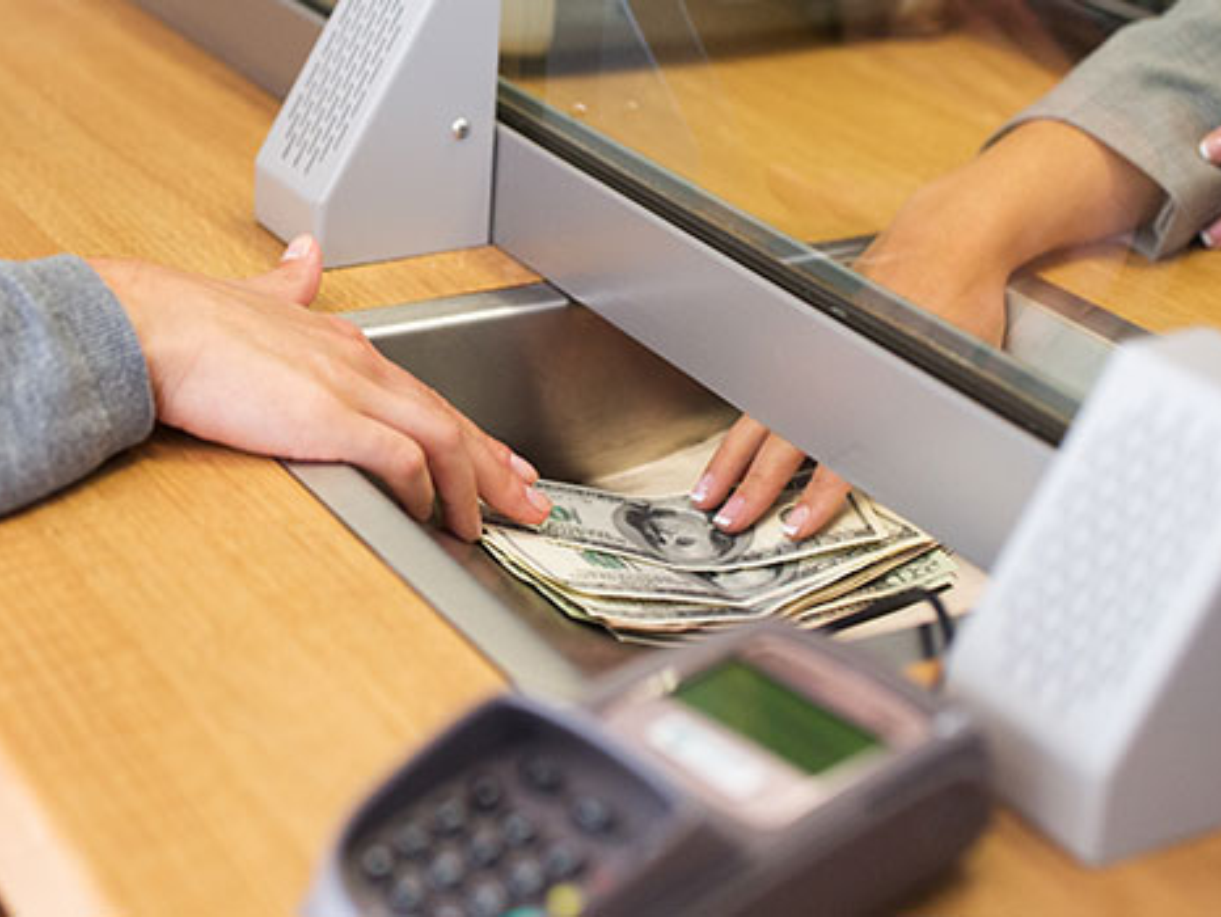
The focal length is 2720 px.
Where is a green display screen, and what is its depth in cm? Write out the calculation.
Pixel: (774, 716)
Edge pixels: (687, 682), (863, 750)
Size in pixels = √((863 − 687)² + (750 − 682)²) = 189 px
True size ≈ 5.0 cm
Distance = focal length × true size / size in pixels = 2720 × 5.0 / 189 = 72.0 cm
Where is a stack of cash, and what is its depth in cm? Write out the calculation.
Pixel: (711, 564)
Edge pixels: (486, 543), (952, 572)
Size in pixels = √((952 − 486)² + (572 − 543)²) = 467 px
True size ≈ 17.4 cm
Distance = focal length × true size / size in pixels = 2720 × 17.4 / 467 = 101.3 cm
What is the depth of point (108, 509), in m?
0.890
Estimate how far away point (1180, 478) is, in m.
0.713
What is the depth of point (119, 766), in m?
0.764
